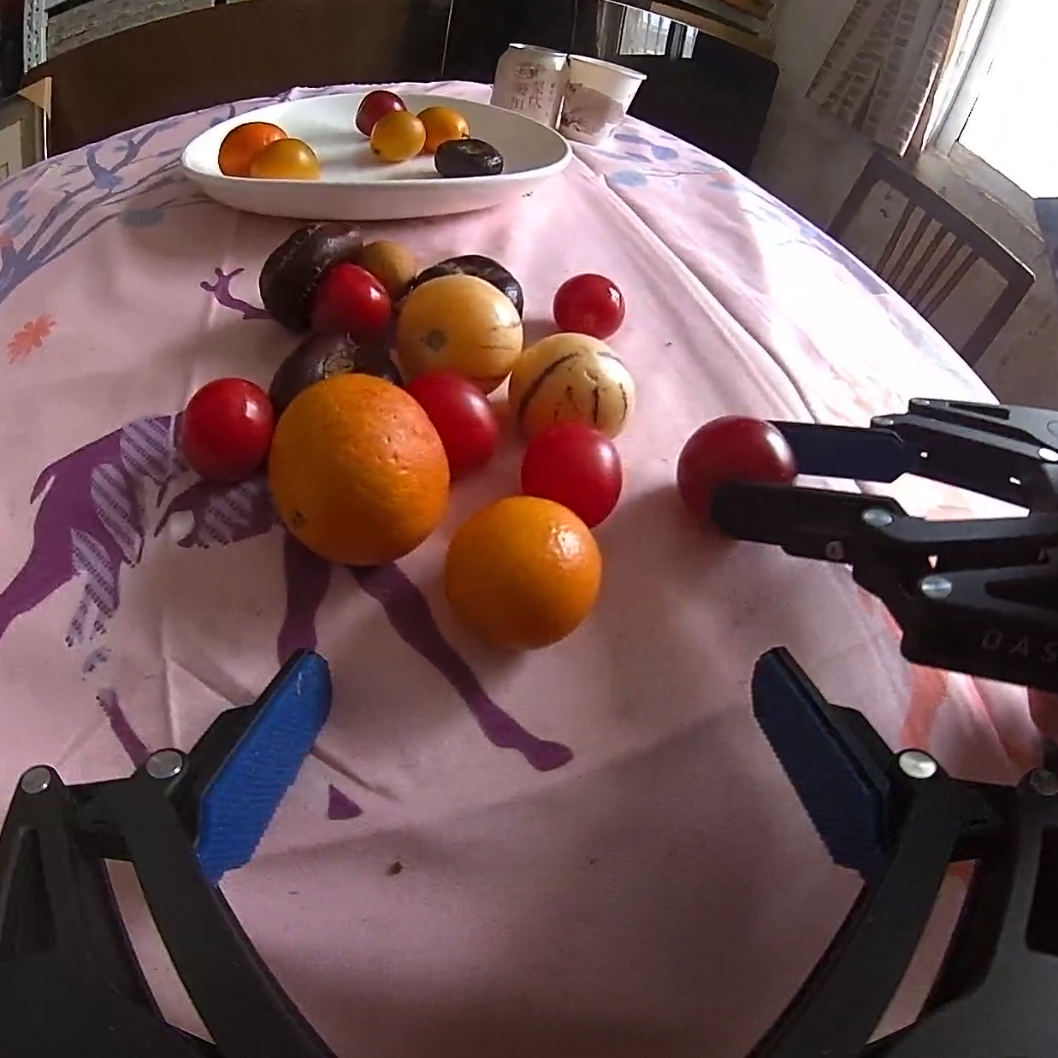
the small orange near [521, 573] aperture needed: 3.4 cm
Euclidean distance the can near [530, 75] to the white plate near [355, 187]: 28.1 cm
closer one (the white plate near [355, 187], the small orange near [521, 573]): the small orange
